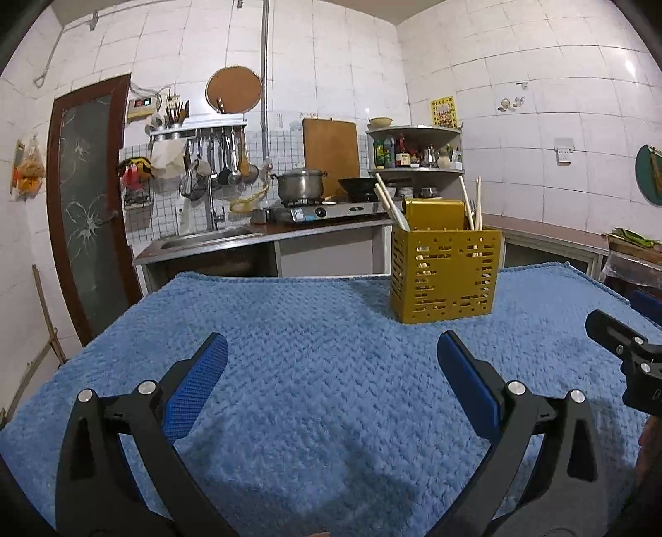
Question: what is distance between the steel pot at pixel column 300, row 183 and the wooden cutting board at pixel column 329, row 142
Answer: Just about 0.61 m.

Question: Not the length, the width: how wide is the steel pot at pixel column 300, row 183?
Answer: Around 0.16 m, I'd say.

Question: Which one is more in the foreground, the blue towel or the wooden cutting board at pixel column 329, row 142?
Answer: The blue towel, by the look of it.

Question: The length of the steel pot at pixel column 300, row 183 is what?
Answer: Roughly 0.23 m.

